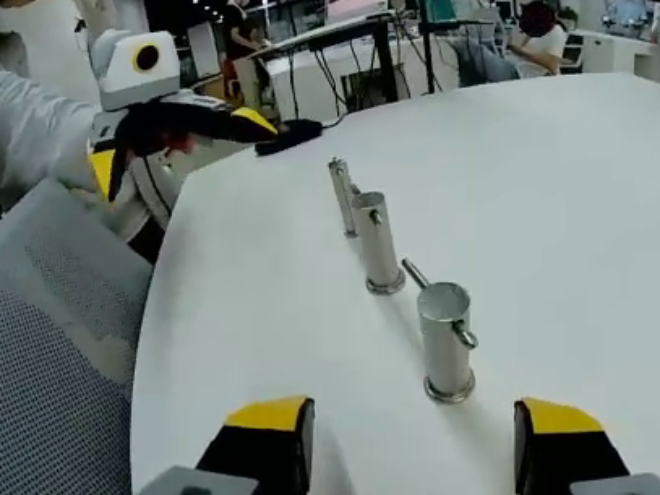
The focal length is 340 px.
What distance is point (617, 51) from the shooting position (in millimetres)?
1886

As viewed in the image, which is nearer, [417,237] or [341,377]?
[341,377]

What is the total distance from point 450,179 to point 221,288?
23.6cm

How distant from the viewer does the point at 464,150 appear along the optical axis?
367mm

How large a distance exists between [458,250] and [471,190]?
3.50 inches

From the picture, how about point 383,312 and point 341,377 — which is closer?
point 341,377

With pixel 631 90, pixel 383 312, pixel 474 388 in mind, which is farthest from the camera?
pixel 631 90

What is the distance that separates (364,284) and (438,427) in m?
0.114

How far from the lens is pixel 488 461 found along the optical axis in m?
0.117

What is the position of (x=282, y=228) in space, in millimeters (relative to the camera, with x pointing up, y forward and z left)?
(18, 325, 45)

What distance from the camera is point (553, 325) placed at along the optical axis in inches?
6.30

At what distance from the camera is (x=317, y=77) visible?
1.783 meters

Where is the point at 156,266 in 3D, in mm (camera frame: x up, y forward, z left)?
(-20, 338, 191)

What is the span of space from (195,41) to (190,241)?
556.1 cm

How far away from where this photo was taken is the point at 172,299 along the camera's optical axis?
0.283 m

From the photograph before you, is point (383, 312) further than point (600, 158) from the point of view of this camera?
No

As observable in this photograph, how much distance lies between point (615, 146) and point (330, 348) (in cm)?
40.8

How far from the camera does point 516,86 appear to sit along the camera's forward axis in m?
0.571

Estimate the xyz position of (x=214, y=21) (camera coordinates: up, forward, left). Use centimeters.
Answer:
(352.0, 437.5, 202.6)

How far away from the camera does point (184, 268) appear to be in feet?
1.048

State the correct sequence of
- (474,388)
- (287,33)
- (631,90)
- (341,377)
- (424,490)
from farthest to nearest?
1. (287,33)
2. (631,90)
3. (341,377)
4. (474,388)
5. (424,490)

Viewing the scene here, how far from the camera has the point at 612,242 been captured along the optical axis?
7.48 inches

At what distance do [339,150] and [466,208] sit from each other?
0.761 ft
